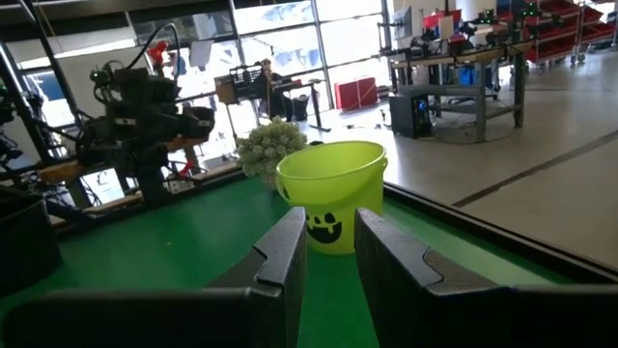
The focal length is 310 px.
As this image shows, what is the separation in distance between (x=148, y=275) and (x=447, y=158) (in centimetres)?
271.1

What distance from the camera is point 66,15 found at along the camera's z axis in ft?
9.238

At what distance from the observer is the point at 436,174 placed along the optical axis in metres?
2.454

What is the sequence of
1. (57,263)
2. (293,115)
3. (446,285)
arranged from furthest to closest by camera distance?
(293,115) → (57,263) → (446,285)

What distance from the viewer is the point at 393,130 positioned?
11.291ft

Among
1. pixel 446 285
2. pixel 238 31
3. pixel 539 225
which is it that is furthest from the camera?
pixel 238 31

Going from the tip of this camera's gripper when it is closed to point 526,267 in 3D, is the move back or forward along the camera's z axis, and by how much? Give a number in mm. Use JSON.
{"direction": "forward", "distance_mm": 215}

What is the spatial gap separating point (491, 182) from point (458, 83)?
105.6 centimetres

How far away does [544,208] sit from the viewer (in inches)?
70.58

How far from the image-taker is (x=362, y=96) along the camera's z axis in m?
3.431

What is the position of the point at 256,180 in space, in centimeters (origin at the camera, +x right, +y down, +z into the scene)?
(-12.1, 1.7, 76.2)

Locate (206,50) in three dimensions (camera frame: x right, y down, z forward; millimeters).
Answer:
(-1067, -1302, 3330)

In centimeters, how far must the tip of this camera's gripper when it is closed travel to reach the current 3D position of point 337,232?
26.2

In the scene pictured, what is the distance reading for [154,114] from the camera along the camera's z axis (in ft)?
1.726

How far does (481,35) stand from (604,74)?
2.760 meters

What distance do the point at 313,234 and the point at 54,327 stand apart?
0.352 metres

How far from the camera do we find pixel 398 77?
3.043m

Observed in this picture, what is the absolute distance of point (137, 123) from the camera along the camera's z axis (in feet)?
1.730

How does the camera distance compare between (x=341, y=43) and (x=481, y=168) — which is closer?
(x=481, y=168)

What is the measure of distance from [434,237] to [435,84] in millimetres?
2822

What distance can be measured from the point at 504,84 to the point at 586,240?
7.416ft

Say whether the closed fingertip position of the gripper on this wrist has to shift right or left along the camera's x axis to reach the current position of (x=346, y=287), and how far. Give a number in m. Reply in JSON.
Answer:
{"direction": "right", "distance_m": 0.033}

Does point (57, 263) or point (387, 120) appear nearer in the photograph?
point (57, 263)

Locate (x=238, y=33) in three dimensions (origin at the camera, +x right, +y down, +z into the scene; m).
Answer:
(-0.755, -1.567, 3.509)

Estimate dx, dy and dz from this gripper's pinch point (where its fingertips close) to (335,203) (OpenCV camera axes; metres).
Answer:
(0.021, 0.014, 0.226)

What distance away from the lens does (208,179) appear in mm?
798

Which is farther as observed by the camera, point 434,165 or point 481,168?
point 434,165
